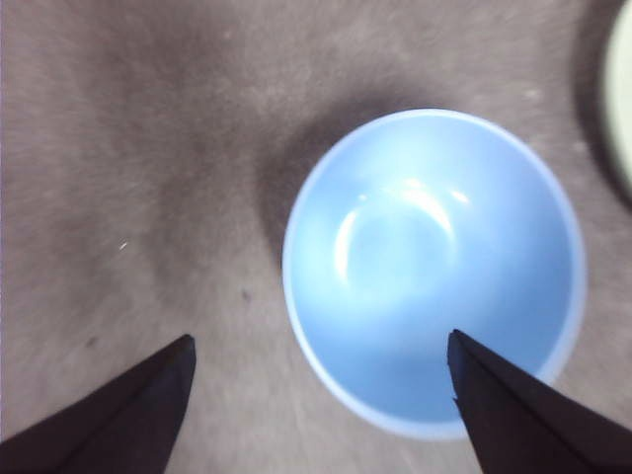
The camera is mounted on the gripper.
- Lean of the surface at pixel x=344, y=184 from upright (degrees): 32
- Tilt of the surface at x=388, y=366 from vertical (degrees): 35
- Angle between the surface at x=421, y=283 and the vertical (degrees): 84
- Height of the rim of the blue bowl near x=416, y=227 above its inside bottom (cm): 4.8
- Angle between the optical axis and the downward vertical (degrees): 11
